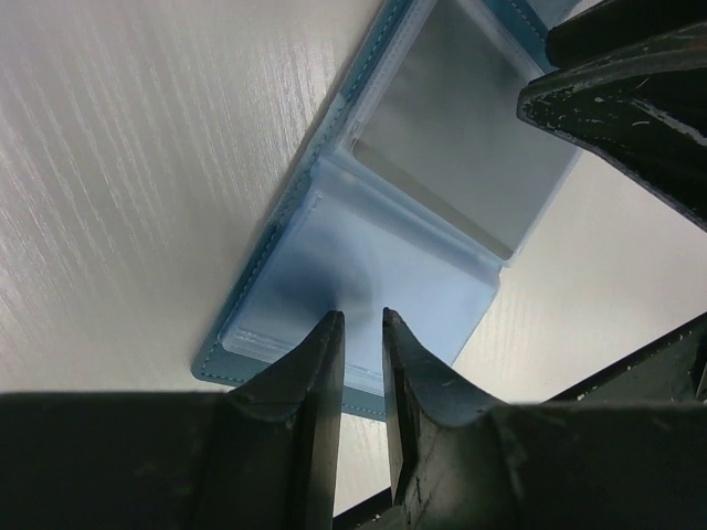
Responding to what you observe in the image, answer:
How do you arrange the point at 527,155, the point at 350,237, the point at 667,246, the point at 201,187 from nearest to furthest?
1. the point at 201,187
2. the point at 350,237
3. the point at 527,155
4. the point at 667,246

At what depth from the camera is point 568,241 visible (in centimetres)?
20.5

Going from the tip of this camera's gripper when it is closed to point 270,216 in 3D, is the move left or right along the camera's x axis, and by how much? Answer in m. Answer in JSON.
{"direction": "left", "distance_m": 0.028}

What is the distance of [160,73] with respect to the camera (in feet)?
0.346

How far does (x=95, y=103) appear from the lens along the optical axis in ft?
0.334

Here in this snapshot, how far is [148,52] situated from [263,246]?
6.0 centimetres

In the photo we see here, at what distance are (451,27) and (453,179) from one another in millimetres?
48

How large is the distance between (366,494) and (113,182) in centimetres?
18.3

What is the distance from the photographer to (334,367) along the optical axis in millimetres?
101

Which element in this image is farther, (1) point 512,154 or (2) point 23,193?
(1) point 512,154

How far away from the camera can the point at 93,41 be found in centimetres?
9.7

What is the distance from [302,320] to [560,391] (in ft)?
0.625

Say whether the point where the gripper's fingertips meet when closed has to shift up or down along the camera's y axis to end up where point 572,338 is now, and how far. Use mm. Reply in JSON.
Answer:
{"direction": "down", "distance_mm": 22}

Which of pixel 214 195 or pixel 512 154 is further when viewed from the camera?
pixel 512 154

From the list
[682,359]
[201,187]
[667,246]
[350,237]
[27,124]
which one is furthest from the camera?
[682,359]

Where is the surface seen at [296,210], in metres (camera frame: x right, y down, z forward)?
(-0.019, -0.017, 0.134)

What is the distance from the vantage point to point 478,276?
175 millimetres

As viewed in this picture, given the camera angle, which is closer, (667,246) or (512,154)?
(512,154)

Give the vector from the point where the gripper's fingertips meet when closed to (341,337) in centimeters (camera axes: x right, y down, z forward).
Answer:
(-0.6, 0.1, -2.5)

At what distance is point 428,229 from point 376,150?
3.6 centimetres

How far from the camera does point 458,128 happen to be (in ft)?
0.473

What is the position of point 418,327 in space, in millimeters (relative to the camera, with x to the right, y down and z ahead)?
(23, 24, 171)

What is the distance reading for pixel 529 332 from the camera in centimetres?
22.1

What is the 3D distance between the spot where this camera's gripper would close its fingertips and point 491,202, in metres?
0.066

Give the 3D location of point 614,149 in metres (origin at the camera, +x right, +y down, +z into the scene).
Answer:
(0.076, -0.034, 0.126)

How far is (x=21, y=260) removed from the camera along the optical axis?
0.108 m

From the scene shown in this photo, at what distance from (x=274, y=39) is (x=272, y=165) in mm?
33
